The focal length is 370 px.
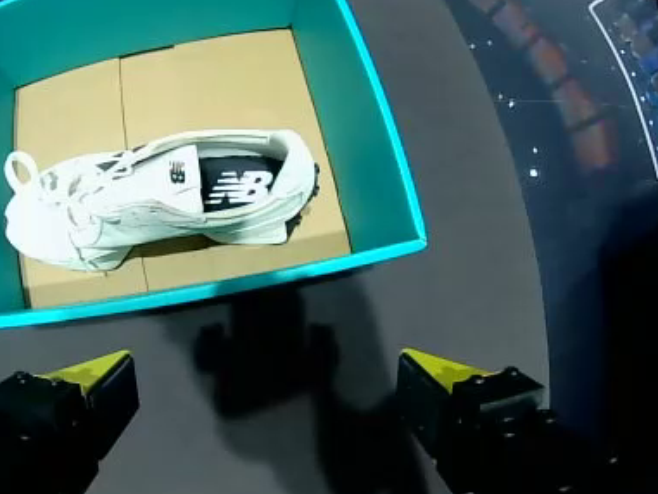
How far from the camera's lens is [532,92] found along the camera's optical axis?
0.516 meters

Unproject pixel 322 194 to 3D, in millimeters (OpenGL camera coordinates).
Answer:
(-7, 55, -379)

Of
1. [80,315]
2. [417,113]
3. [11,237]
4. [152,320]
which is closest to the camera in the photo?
[80,315]

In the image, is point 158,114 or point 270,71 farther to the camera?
point 270,71

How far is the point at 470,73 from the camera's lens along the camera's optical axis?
47.5 cm

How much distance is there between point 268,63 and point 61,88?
0.248m

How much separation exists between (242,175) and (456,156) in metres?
0.281

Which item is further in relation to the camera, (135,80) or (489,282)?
(489,282)

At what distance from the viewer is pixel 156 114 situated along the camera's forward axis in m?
0.338

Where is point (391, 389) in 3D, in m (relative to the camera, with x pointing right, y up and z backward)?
(0.073, -0.158, -0.384)

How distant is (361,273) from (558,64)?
0.605 meters

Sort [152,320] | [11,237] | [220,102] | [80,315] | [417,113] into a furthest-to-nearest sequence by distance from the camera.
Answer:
[417,113], [220,102], [152,320], [11,237], [80,315]

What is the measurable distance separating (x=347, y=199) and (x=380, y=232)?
6.9 cm

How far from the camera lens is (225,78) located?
1.190 ft

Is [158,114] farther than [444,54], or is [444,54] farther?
[444,54]

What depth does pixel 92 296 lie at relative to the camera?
0.304 metres

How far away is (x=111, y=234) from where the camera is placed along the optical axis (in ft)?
0.787

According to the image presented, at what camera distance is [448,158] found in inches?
17.30

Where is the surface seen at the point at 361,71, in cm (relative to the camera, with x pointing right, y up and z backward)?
(3.0, 13.7, -26.6)

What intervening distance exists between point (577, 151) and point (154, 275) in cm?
68.4

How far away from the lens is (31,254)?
24.5cm

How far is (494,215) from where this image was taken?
450 millimetres

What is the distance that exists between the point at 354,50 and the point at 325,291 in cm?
23.1
